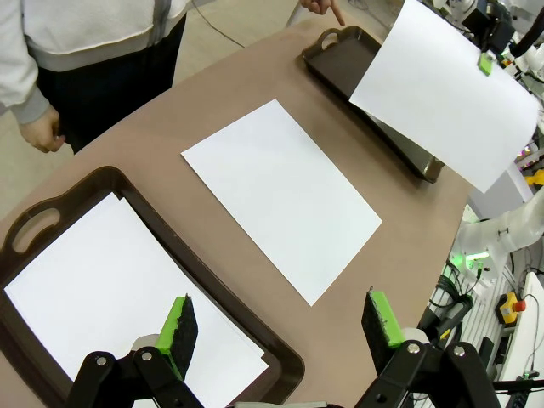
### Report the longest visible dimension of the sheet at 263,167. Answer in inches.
11.5

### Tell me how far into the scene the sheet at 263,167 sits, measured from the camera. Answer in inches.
18.9

